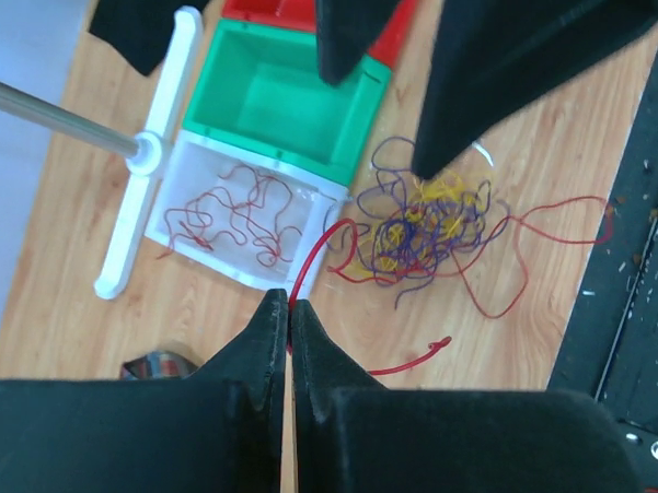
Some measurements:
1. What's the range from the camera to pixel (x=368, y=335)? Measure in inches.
Pixel (x=368, y=335) lies at roughly 18.8 in from the camera.
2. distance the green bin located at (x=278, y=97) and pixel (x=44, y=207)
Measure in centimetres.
The straight-line distance between the green bin located at (x=278, y=97) and pixel (x=44, y=207) is 39.8 cm.
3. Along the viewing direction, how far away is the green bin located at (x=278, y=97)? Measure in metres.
Along the camera's viewing axis, the green bin located at (x=278, y=97) is 0.533 m out.
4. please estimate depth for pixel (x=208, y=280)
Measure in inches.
The distance between the lens and pixel (x=208, y=280) is 21.6 in.
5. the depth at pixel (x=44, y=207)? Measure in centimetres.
Pixel (x=44, y=207) sits 66.0 cm from the camera.
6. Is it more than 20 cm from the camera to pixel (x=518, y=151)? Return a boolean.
True
